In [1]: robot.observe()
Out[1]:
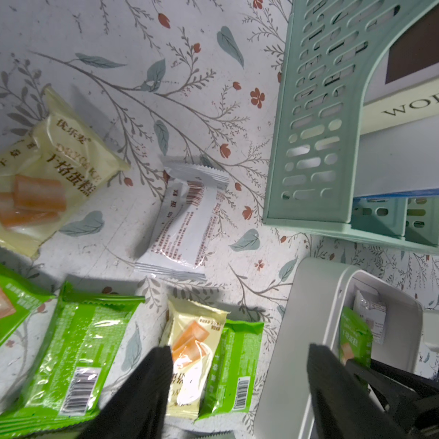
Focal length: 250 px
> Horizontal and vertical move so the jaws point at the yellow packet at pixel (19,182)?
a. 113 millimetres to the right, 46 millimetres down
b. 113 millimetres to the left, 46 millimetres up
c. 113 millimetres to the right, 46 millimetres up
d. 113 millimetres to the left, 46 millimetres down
b.
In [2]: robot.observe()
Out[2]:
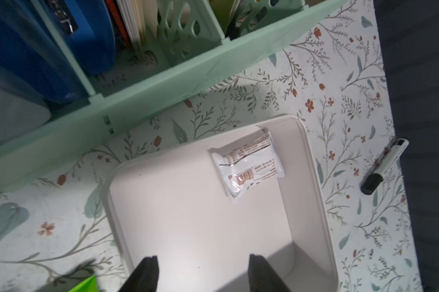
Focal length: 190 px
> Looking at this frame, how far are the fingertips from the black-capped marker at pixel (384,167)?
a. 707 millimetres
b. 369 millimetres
b.
